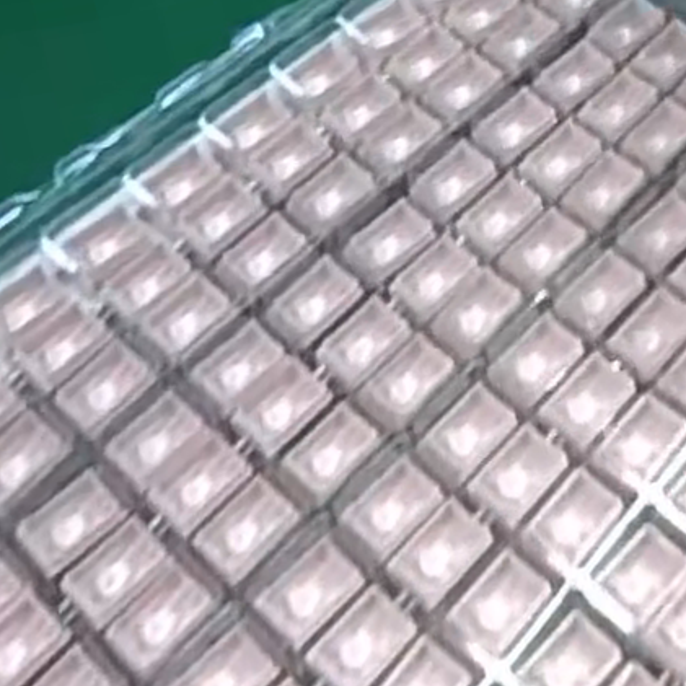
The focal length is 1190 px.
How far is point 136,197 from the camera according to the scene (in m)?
0.48

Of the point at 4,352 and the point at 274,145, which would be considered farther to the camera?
the point at 274,145

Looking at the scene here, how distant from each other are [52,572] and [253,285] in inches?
5.25

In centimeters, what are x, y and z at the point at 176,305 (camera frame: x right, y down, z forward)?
(-6.6, -1.5, 47.4)

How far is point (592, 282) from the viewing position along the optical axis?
0.49 meters

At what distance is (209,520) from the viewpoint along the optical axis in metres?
0.43

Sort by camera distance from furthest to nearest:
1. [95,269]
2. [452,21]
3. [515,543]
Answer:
[452,21] → [95,269] → [515,543]

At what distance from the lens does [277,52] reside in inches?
20.74

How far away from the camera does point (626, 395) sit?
0.46 m

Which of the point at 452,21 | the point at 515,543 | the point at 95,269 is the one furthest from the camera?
the point at 452,21

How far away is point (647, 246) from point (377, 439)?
145mm

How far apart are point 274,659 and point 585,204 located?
0.23m

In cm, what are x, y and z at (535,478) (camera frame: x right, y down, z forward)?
(7.1, 4.9, 44.7)

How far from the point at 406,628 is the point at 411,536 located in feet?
0.11

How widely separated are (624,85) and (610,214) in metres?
0.07

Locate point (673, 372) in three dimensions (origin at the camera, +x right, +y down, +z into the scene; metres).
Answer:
(0.129, 0.011, 0.468)

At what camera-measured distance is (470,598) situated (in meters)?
0.42

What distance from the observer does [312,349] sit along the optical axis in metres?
0.47

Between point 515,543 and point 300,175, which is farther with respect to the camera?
point 300,175

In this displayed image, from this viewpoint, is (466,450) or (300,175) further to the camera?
(300,175)

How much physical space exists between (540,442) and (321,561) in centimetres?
9.3

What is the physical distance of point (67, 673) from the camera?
0.41m

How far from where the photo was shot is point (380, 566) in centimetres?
42.7
